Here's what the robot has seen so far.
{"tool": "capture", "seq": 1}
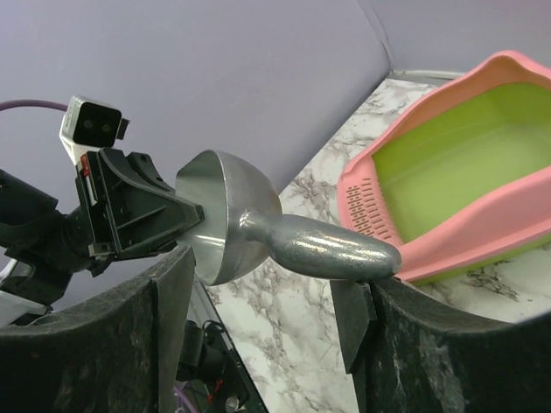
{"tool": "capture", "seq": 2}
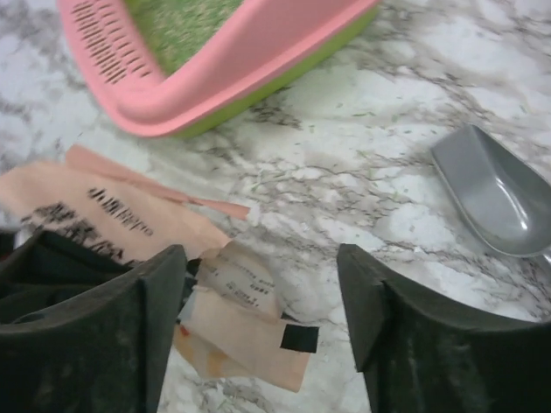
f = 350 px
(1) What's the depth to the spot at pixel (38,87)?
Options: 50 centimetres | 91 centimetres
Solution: 50 centimetres
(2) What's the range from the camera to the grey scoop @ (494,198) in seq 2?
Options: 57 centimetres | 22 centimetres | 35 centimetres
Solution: 35 centimetres
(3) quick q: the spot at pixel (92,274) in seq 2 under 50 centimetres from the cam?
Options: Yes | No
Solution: Yes
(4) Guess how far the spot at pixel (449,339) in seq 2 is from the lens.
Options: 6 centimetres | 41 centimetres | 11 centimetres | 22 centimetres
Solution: 6 centimetres
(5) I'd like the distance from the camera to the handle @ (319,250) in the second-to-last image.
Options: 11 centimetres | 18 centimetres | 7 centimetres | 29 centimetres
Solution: 11 centimetres
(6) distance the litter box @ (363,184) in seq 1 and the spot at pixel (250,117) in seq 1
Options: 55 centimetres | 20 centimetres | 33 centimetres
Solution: 33 centimetres
